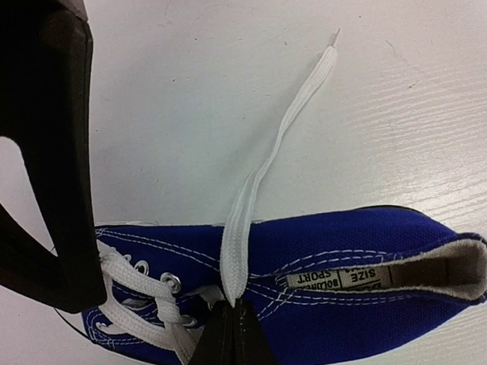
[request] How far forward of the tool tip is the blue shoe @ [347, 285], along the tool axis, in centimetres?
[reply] 0.7
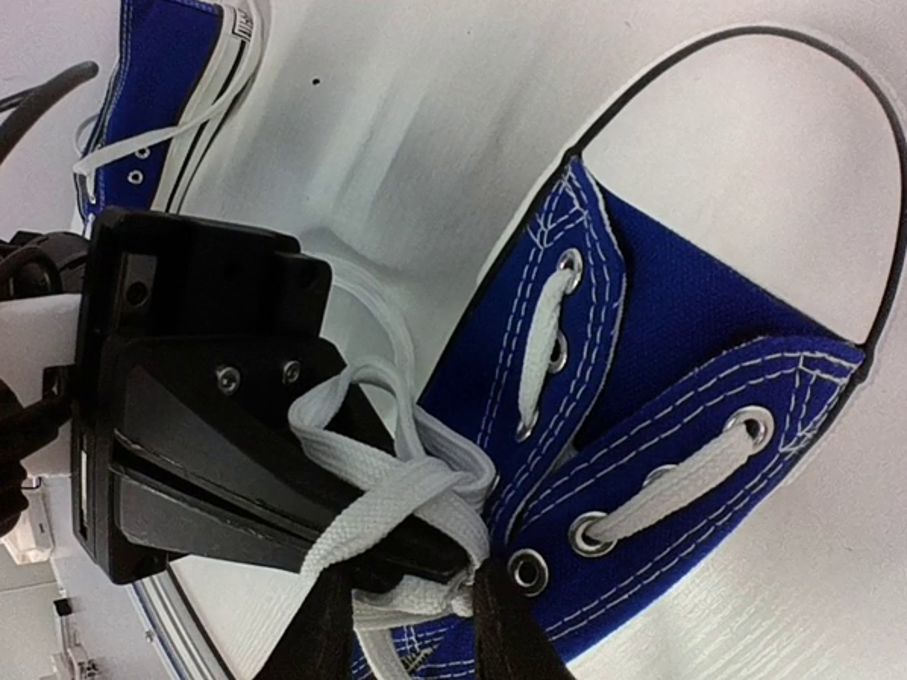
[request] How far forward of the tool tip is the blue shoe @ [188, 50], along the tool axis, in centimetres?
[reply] 20.6
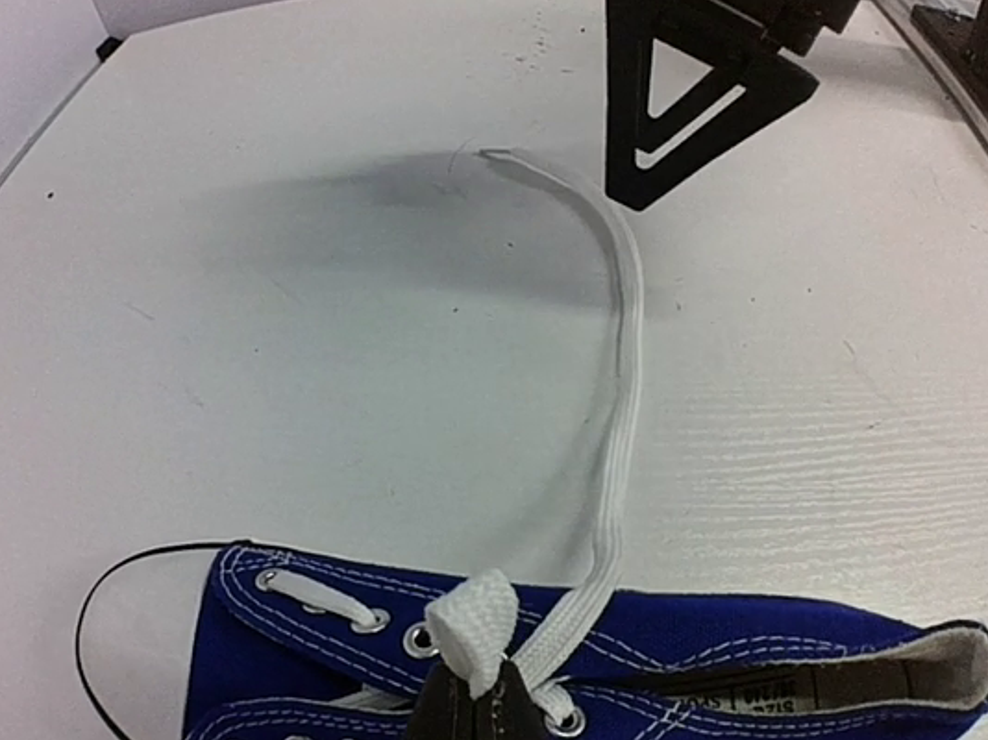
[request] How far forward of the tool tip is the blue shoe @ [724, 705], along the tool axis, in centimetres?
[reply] 1.8
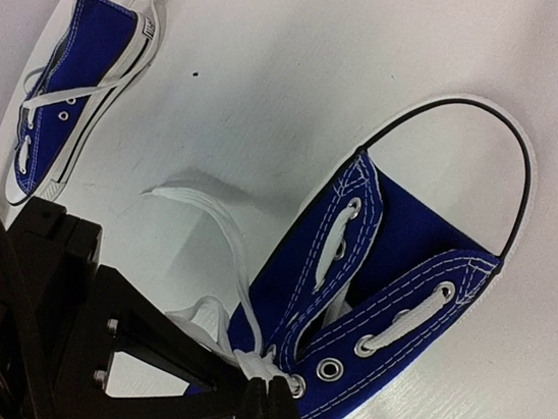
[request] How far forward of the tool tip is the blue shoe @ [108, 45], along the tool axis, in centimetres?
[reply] 21.3
